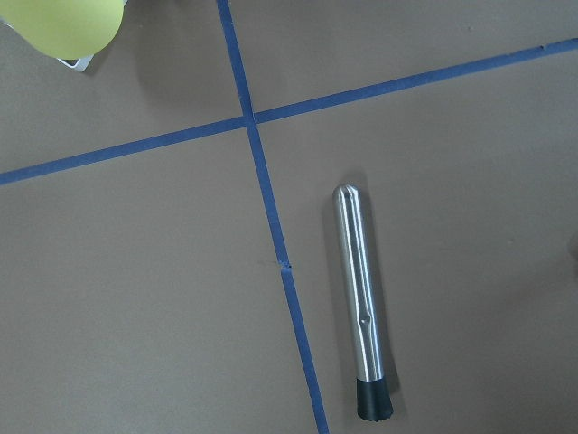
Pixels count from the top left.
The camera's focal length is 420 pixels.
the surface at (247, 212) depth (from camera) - 381mm.
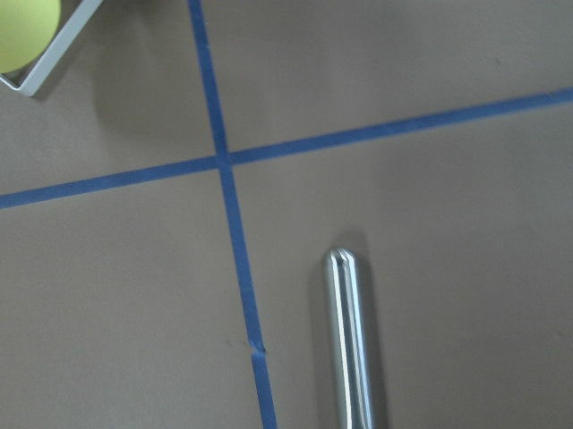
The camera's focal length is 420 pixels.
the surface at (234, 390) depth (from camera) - 295mm.
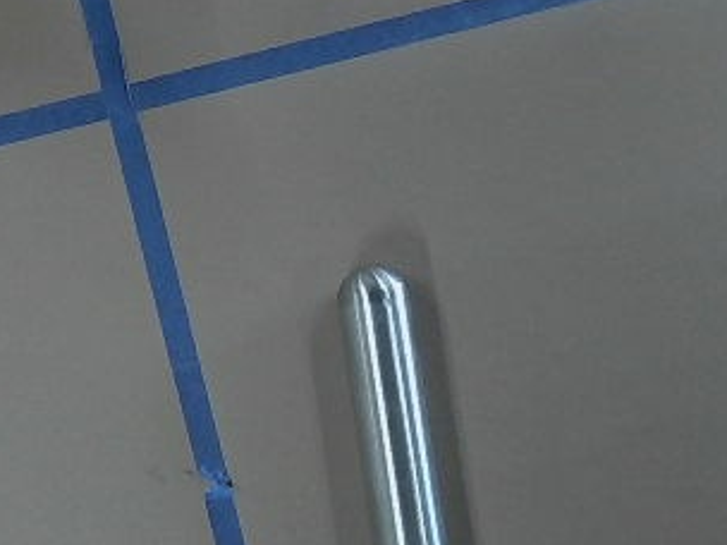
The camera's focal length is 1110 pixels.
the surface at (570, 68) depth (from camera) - 393mm.
